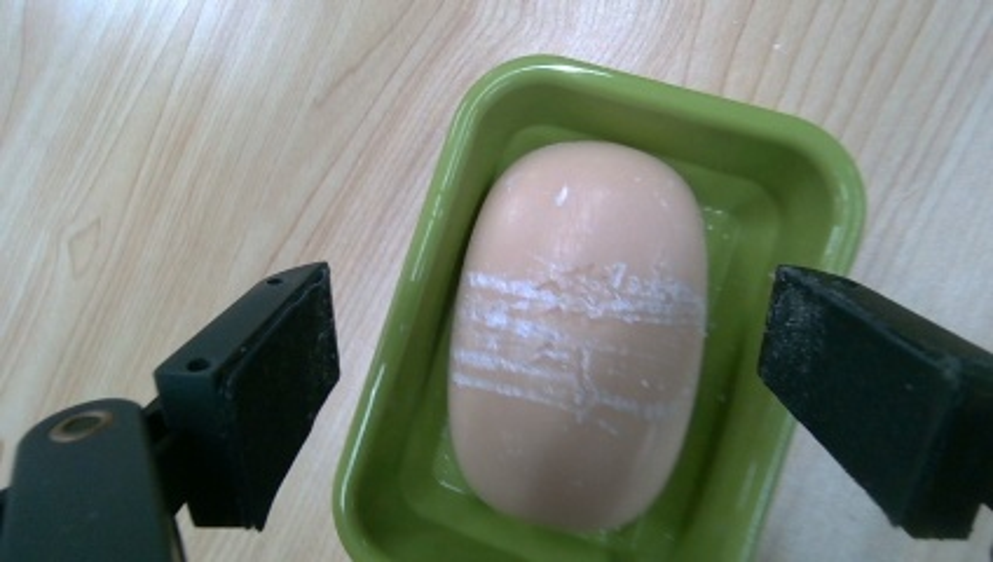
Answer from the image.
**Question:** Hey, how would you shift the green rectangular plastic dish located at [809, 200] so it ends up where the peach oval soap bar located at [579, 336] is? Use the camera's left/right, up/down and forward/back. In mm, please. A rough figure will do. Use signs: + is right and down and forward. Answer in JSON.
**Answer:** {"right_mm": -55, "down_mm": 31, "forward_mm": -5}

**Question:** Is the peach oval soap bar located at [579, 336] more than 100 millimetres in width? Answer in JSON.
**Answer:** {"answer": false}

